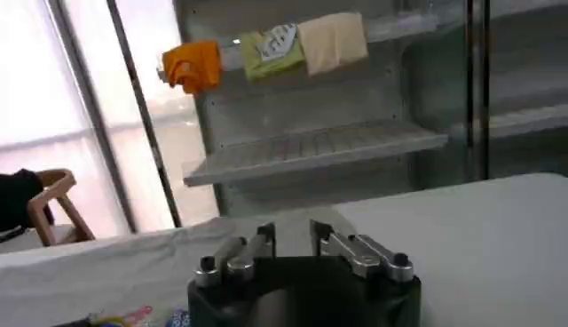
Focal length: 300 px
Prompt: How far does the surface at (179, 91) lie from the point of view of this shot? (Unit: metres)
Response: 1.517 metres

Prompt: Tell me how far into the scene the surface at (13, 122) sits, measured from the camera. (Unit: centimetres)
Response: 170.1 centimetres

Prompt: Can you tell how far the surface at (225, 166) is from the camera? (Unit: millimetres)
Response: 1076 millimetres

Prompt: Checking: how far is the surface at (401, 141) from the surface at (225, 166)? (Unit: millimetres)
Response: 618 millimetres

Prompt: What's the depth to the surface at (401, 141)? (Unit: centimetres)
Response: 97.2 centimetres

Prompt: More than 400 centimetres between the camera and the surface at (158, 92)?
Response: No

